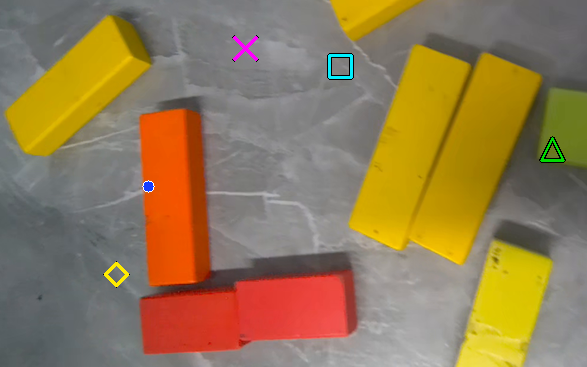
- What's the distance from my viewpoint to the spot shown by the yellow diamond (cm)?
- 27.9 cm
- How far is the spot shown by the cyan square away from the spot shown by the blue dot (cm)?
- 12.4 cm
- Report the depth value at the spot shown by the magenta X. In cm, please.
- 24.7 cm
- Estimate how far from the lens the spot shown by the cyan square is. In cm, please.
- 22.0 cm
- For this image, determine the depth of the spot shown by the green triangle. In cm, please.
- 15.8 cm
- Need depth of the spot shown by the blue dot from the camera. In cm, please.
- 25.2 cm
